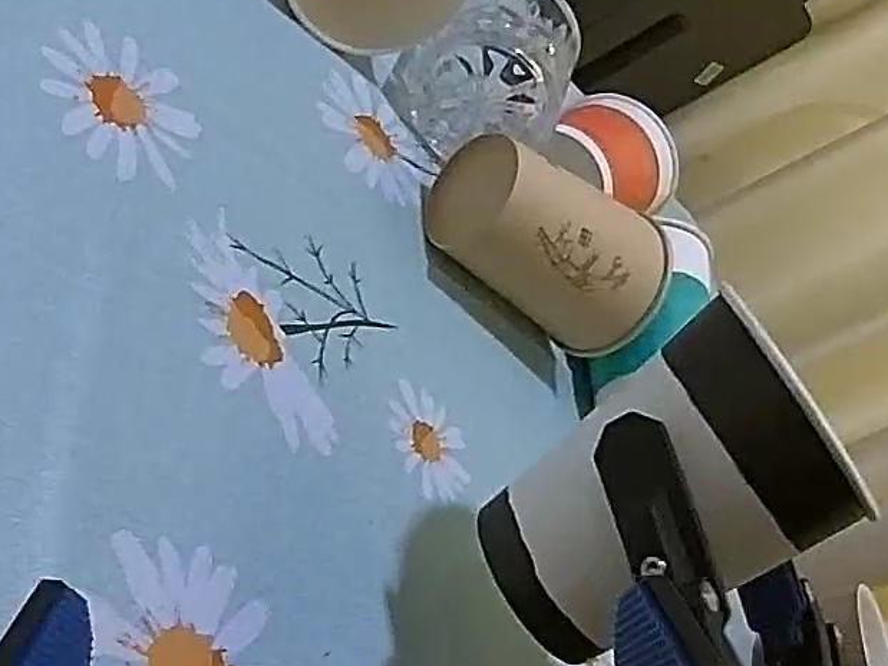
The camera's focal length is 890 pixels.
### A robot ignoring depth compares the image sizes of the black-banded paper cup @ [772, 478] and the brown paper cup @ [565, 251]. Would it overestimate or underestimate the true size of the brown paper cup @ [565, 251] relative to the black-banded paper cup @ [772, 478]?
Underestimate.

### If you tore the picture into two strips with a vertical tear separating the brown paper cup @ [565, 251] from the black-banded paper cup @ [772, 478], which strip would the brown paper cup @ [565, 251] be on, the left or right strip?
Left.

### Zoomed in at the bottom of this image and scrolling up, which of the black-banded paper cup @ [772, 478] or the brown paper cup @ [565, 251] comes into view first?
The black-banded paper cup.

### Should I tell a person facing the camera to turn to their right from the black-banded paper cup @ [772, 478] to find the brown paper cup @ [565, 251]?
Yes.

